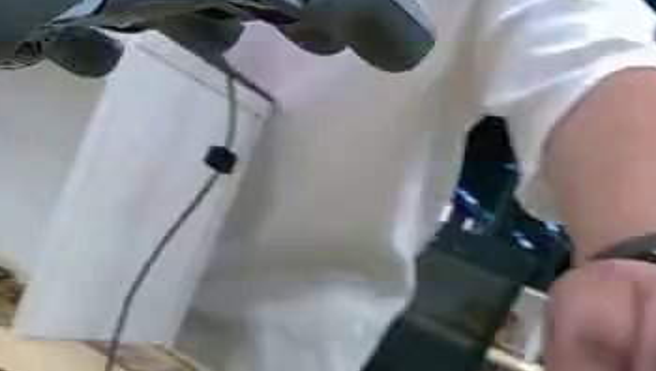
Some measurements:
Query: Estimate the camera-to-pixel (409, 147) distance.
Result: 0.776m.
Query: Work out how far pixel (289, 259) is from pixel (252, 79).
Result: 0.182m.
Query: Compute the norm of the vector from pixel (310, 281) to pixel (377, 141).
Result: 0.163m.
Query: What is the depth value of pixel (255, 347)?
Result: 0.845m.
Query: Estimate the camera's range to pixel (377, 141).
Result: 0.773m.
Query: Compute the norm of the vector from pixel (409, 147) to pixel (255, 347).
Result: 0.263m.
